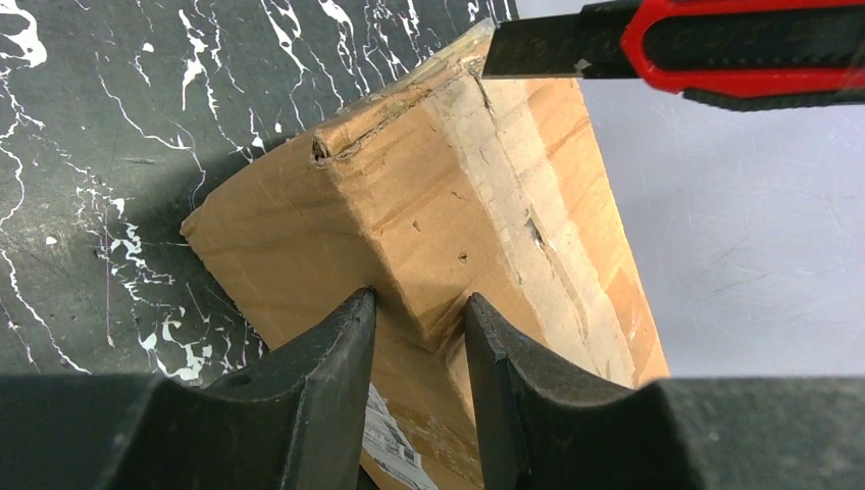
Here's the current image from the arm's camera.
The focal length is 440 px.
**Question:** From the camera's view, can you rule out the red-and-black utility knife at 755,55 being to the right of the white label at 389,448?
A: no
B: yes
**Answer:** A

**Question:** Starting a slow upward pan at the bottom of the picture, which would a viewer see before the other: the white label at 389,448 or the red-and-black utility knife at 755,55?
A: the white label
B: the red-and-black utility knife
**Answer:** A

**Question:** If the arm picks up objects in order from the left of the image to the right, which does it grab first, the white label at 389,448 or the red-and-black utility knife at 755,55?
A: the white label
B: the red-and-black utility knife
**Answer:** A

**Question:** In a depth map from this camera where larger values mean farther, would the red-and-black utility knife at 755,55 have a smaller value than the white label at 389,448?
A: no
B: yes
**Answer:** B

**Question:** If this image were a map with north pointing up, which of the white label at 389,448 or the red-and-black utility knife at 755,55 would lie further north?
A: the white label
B: the red-and-black utility knife
**Answer:** B

